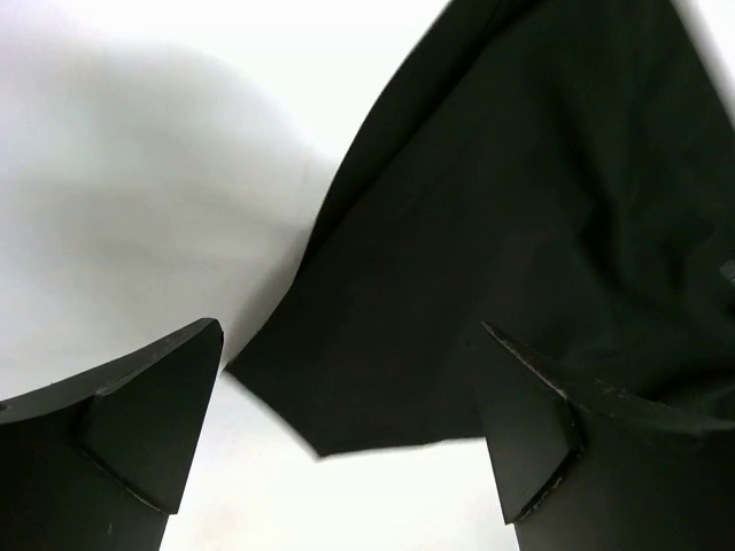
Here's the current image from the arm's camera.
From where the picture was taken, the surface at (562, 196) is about 25.8 centimetres away.
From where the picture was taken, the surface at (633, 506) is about 6.2 centimetres away.
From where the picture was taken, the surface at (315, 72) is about 18.9 centimetres away.
